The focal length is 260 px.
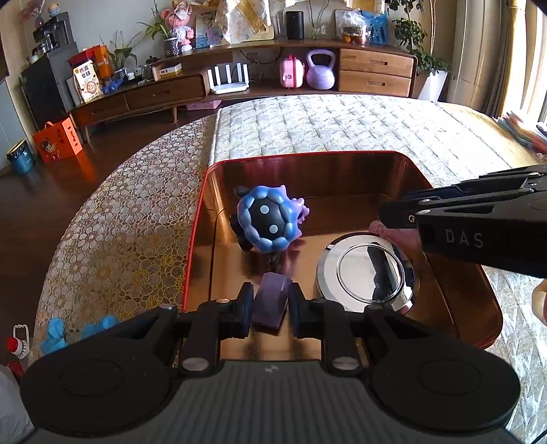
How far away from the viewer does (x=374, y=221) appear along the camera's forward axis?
0.679ft

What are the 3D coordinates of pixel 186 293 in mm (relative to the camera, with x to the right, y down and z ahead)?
(-44, 35, 127)

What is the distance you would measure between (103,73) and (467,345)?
90.30 inches

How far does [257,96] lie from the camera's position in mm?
1460

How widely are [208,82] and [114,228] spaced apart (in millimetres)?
1507

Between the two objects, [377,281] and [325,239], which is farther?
[325,239]

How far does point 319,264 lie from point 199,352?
11.9cm

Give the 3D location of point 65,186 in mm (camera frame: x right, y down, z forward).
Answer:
(-1325, -265, 1246)

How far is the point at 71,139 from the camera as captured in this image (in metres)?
1.437

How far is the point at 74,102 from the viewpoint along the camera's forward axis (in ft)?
4.541

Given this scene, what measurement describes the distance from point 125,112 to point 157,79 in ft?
1.164

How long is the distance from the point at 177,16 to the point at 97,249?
5.776 feet

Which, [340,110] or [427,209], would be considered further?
[340,110]

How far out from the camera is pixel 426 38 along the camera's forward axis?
44.36 inches

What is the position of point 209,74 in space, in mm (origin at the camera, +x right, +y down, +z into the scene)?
(-397, -995, 1414)

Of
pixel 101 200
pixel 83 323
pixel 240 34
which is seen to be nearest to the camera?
pixel 83 323

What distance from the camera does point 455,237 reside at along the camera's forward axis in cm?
8.2

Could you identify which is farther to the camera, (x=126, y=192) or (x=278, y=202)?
(x=126, y=192)

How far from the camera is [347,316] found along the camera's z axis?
9.8 cm

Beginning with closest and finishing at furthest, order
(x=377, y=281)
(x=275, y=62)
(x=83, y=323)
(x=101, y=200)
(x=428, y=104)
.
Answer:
(x=377, y=281)
(x=83, y=323)
(x=101, y=200)
(x=428, y=104)
(x=275, y=62)

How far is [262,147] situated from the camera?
341 mm

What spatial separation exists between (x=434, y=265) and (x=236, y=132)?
0.316m

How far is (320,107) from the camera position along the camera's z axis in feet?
1.375
